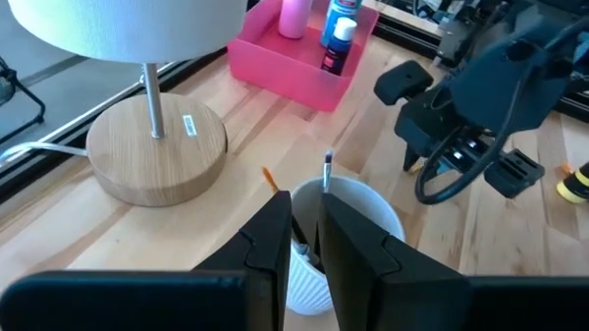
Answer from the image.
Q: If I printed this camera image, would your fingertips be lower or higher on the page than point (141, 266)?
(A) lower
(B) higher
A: B
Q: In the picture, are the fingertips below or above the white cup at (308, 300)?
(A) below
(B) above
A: B
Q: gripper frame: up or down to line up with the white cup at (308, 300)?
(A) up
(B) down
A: B
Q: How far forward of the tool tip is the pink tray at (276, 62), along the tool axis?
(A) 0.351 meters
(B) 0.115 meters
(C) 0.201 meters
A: A
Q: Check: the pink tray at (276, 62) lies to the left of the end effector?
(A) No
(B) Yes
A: B
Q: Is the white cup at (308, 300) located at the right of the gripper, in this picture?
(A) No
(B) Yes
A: B
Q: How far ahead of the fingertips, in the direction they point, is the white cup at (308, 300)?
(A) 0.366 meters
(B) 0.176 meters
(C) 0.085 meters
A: C
